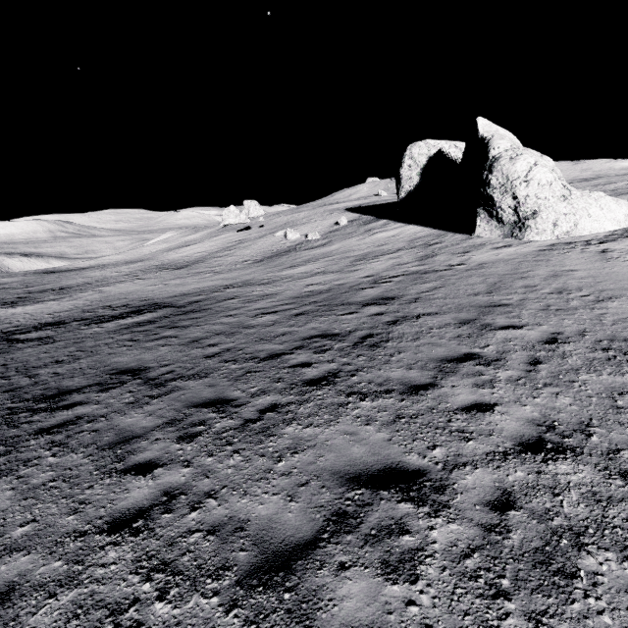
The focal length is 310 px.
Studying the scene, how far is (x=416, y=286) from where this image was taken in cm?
1390

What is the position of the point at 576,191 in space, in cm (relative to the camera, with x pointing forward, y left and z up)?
(1758, -1469, 684)

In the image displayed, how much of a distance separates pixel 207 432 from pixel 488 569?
4.65 meters

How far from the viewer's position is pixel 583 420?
504 centimetres

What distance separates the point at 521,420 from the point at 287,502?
399cm

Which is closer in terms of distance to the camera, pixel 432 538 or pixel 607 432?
pixel 432 538

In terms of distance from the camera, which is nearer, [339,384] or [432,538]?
[432,538]

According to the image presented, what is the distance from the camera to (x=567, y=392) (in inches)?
228

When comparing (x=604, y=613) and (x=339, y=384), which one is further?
(x=339, y=384)

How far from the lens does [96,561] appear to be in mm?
3652

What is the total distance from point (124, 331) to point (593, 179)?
4052 cm

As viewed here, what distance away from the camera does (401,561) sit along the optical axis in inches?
130

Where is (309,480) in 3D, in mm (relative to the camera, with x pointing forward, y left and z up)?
(4480, 63, -2373)

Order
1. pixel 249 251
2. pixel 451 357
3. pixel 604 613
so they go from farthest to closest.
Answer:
1. pixel 249 251
2. pixel 451 357
3. pixel 604 613

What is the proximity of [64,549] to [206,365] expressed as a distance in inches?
212

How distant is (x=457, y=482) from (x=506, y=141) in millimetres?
21089

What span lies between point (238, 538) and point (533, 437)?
14.6 ft

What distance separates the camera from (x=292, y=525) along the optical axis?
3.83m

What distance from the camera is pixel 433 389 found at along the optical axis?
6332 millimetres

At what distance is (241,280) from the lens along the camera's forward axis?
23969mm

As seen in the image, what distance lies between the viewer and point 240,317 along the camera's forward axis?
45.1ft

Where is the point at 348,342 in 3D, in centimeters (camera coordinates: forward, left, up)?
(916, -102, -84)

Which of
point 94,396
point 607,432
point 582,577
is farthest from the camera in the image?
point 94,396
